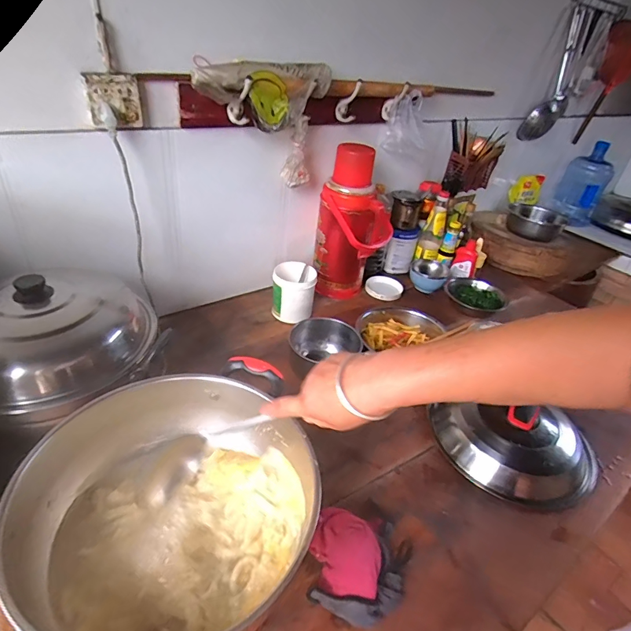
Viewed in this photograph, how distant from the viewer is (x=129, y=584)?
1.545 feet

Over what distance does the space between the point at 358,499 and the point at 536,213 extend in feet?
4.574

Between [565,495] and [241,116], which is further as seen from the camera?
[241,116]

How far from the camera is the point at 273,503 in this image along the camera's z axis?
0.560 metres

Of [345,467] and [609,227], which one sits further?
[609,227]

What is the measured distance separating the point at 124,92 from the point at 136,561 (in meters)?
0.761

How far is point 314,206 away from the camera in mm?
1170

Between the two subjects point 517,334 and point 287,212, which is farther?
point 287,212

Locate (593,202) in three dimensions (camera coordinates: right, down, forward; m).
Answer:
(1.356, -0.549, 2.021)

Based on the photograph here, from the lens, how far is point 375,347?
1.056 meters

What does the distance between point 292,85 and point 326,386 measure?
76.8 cm

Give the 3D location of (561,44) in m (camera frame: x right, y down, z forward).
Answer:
(0.902, -0.995, 1.522)

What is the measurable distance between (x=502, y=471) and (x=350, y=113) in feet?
2.997

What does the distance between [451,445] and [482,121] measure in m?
1.182

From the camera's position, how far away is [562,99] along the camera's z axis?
164.8 centimetres

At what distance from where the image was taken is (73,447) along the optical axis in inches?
21.24

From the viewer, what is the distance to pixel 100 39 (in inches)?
27.98

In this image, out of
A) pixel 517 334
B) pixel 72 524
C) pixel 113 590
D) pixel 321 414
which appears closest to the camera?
pixel 517 334

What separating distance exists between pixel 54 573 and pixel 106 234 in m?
0.592

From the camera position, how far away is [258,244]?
1155mm

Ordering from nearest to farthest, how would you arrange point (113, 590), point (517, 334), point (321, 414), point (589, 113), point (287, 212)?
1. point (517, 334)
2. point (321, 414)
3. point (113, 590)
4. point (287, 212)
5. point (589, 113)

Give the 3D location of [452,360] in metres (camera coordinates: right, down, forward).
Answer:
(0.116, 0.038, 0.350)

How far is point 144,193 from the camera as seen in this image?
2.907 ft
